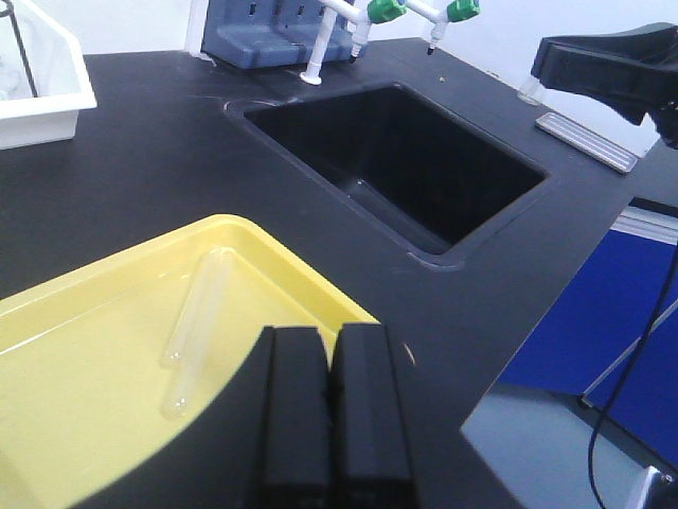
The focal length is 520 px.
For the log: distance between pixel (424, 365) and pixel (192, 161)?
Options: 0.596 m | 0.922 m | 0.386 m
0.386 m
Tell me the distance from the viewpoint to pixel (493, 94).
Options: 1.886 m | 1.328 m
1.328 m
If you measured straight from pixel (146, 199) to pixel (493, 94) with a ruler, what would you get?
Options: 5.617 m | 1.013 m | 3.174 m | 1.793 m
1.013 m
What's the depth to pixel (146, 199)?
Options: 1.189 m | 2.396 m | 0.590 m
0.590 m
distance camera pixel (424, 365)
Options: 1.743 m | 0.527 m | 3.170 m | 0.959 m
0.527 m
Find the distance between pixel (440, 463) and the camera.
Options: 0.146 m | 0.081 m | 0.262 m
0.081 m
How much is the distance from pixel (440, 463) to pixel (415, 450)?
0.005 m
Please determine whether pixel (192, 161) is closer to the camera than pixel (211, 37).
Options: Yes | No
Yes
